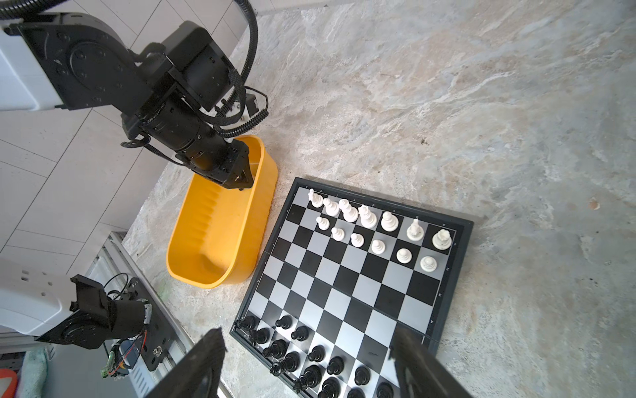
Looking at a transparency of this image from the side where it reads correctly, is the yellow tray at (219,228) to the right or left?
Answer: left
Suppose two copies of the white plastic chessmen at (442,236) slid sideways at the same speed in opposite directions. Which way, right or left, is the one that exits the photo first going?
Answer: right
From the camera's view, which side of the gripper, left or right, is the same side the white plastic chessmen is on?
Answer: right
